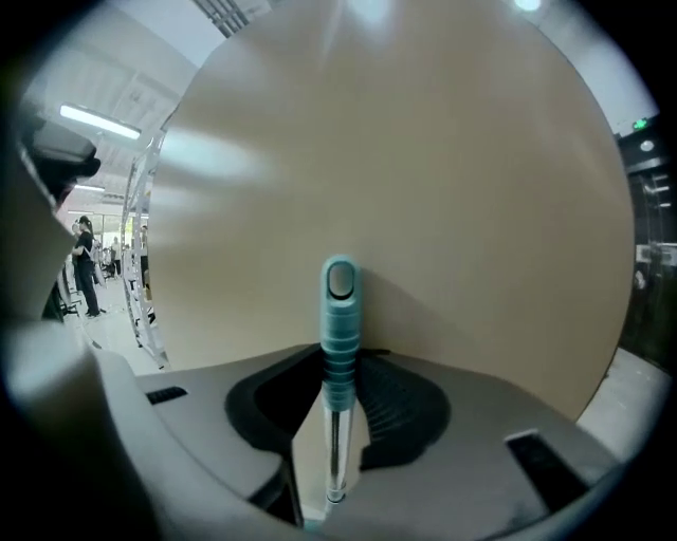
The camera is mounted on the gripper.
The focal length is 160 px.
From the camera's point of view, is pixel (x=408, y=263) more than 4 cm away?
yep
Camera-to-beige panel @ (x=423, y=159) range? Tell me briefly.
Somewhere near 8.4 cm.
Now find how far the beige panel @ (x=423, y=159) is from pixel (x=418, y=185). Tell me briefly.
It comes to 1.9 cm.
